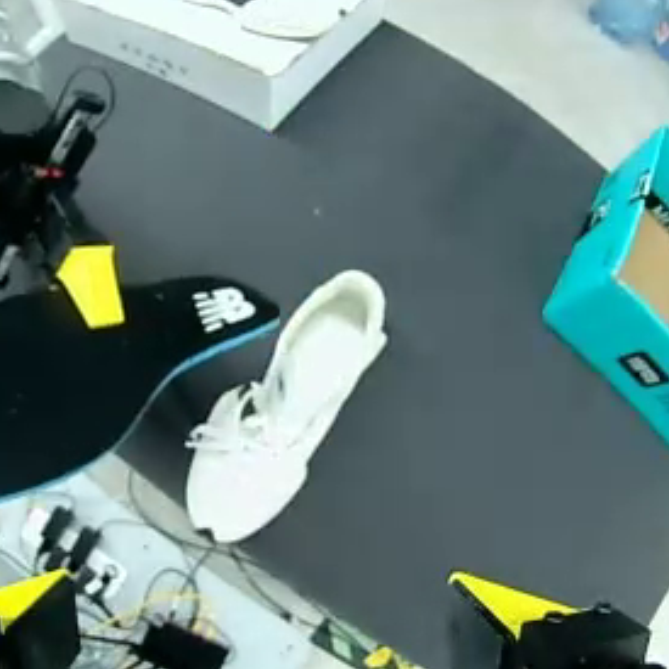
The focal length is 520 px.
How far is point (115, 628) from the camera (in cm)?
111.0
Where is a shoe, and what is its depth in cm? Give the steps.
Location: (256, 441)
Edge pixels: (193, 525), (383, 293)
Span in pixels = √((383 - 193)² + (525 - 293)²) = 300 px
Physical span ≈ 27.6 cm
Depth = focal length · physical span / span in pixels = 520 · 27.6 / 300 = 47.8 cm
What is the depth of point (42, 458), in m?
0.183
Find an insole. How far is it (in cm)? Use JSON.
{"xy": [20, 397], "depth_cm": 19.4}
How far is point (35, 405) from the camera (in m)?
0.196
